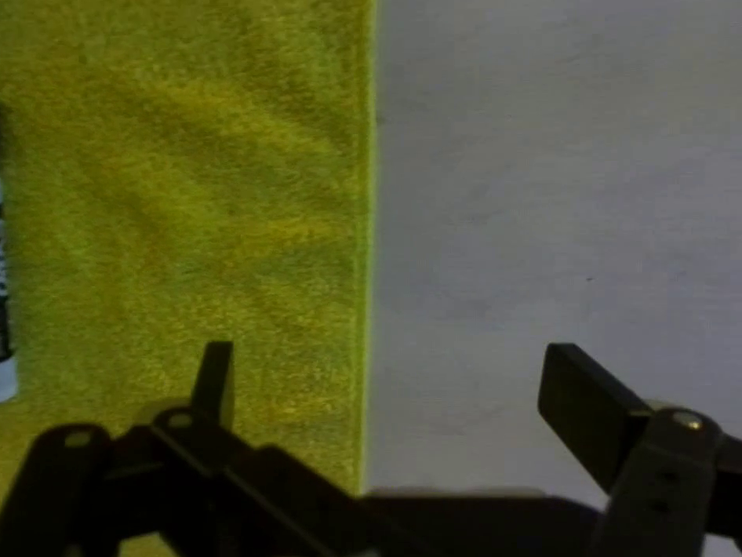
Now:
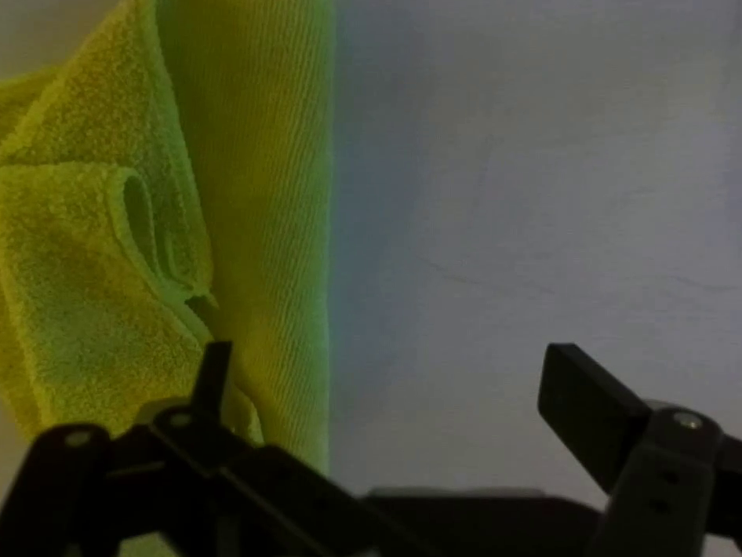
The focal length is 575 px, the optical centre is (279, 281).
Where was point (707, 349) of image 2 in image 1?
[274, 301]
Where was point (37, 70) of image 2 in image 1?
out of view
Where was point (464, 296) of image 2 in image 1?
[51, 175]
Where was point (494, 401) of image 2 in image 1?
[78, 303]
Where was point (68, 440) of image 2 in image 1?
on the gripper
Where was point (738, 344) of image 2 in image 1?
[301, 303]
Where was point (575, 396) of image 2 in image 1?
on the gripper
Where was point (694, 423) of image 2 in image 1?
on the gripper
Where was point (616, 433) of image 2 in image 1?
on the gripper
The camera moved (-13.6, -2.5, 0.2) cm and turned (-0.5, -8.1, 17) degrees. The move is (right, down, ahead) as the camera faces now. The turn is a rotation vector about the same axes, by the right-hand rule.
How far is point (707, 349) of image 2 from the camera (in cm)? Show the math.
Same point in image 1: (274, 301)
Lens distortion: small
With the camera's turn undone = (274, 301) rotated by (0.5, 8.1, -17) degrees = (360, 285)
Shift in x = 360 − 707 = -347 px
Pixels from centre = 360 − 279 = 81 px
Depth = (focal length × move right − pixels from centre × move ahead) / shift = (575 × (-13.6) − 81 × 0.2) / (-347) = (-7820 − 16.2) / (-347) = -7836.2 / (-347) = 22.6 cm
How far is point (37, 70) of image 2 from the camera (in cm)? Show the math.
Same point in image 1: out of view, so can't triangulate
Estimated depth ≈ 20.1 cm
